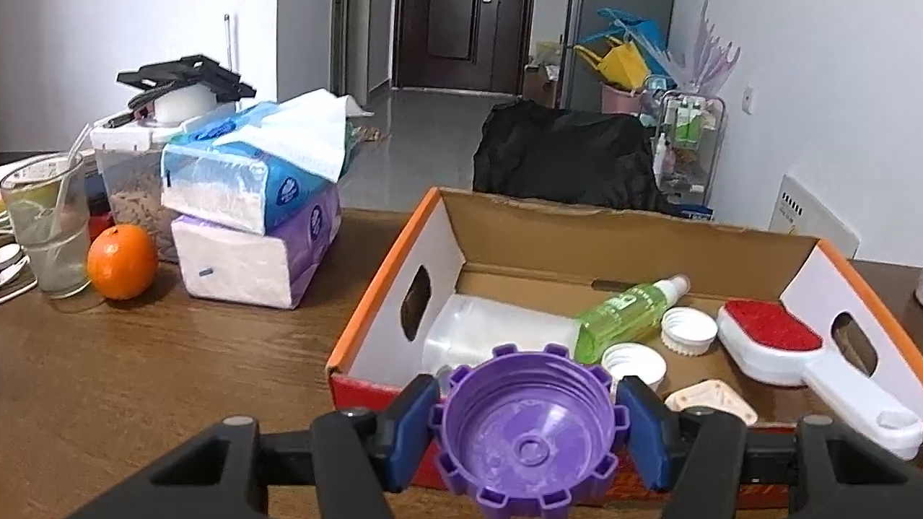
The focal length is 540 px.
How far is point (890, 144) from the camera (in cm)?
94.4
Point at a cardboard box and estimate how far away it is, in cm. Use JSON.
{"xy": [383, 309], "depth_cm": 28.4}
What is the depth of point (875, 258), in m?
0.98
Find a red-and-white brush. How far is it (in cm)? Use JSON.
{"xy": [794, 352], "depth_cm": 28.2}
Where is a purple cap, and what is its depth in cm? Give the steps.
Location: (526, 432)
Edge pixels: (434, 434), (624, 434)
Size in the image = 624 - 434 = 190 px
Real size ≈ 4.9 cm
Distance = focal length × real size / size in the image = 540 × 4.9 / 190 = 13.9 cm
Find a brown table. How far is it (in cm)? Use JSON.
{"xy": [102, 389], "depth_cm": 26.3}
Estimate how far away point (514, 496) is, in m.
0.12
